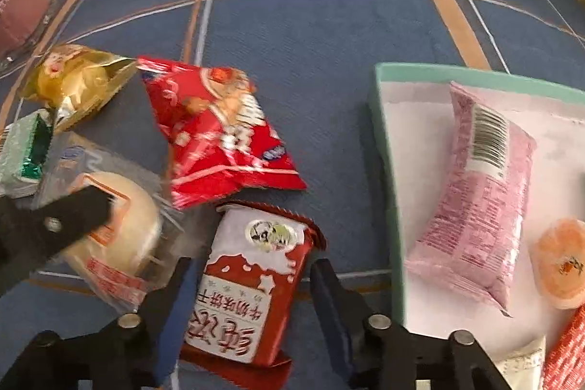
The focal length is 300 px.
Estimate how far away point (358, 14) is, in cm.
18.3
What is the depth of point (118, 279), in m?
0.110
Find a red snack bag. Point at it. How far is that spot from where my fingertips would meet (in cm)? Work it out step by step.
Where the fingertips would meet: pixel (252, 268), depth ≈ 12.9 cm
Red snack bag: pixel (262, 246), depth ≈ 11.6 cm
Ahead = object depth - fingertip depth = 11.6 - 12.9 = -1.3 cm
Right of the fingertips ≈ 0.4 cm
Down from the fingertips ≈ -1.3 cm
Straight-line distance = √(ahead² + right² + down²) = √((-1.3)² + 0.4² + (-1.3)²) = 1.9 cm
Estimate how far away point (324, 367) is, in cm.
11.5
